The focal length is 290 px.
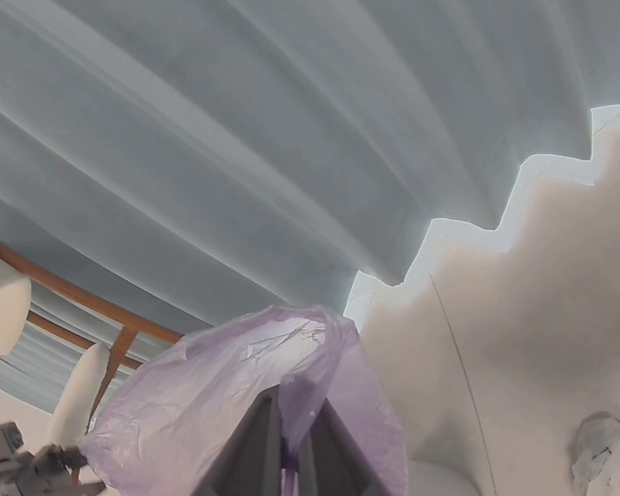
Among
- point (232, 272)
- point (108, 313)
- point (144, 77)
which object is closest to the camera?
point (144, 77)

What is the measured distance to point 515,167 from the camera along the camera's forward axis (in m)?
0.430

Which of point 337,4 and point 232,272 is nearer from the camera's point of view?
point 337,4

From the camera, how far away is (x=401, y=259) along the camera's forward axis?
510 mm

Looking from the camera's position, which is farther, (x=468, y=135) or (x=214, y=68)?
(x=468, y=135)

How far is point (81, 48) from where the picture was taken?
0.255 meters

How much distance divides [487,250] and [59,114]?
2.337ft

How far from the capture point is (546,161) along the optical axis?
1.375ft

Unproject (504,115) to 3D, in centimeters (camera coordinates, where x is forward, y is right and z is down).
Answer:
(38.0, 31.1, -20.8)

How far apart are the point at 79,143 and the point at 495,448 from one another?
70.0 cm

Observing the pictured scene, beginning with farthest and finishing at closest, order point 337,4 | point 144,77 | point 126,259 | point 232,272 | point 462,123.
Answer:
point 232,272 → point 126,259 → point 462,123 → point 144,77 → point 337,4

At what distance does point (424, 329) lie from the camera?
1.560 ft

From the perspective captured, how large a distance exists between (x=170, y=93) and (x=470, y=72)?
15.30 inches

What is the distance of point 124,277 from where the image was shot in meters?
0.482

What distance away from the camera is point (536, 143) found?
15.77 inches

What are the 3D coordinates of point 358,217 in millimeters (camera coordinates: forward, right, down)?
(443, 76, -47)

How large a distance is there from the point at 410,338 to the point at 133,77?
22.57 inches

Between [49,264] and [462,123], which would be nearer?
[462,123]

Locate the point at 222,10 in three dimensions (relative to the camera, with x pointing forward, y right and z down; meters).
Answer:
(0.281, -0.105, -0.295)

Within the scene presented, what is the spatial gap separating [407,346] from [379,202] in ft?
0.835

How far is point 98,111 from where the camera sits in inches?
12.88

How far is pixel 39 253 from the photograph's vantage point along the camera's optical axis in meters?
0.486

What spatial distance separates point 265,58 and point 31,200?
0.474 meters
